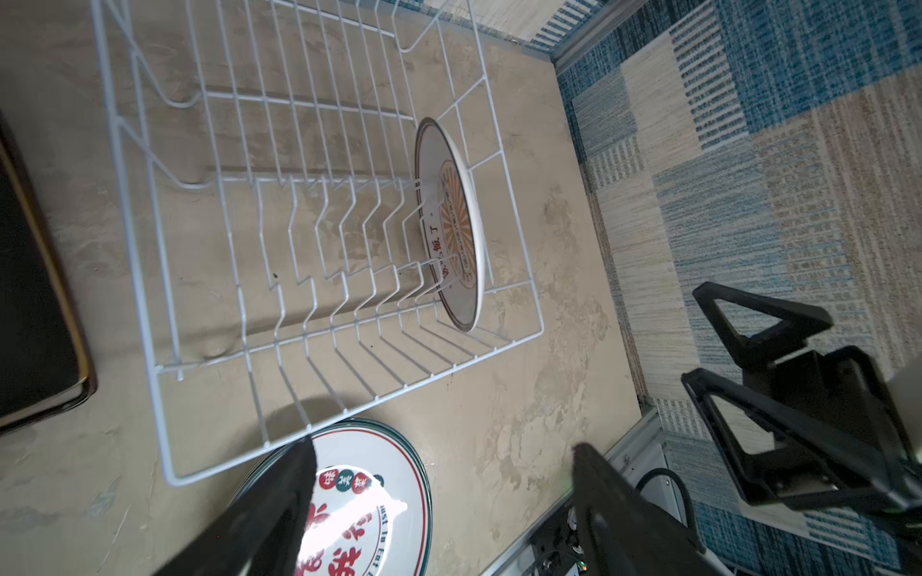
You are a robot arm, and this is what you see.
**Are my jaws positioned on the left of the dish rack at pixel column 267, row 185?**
nope

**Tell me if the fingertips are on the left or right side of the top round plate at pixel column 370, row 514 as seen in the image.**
right

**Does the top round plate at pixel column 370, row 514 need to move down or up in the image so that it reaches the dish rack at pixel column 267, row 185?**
up

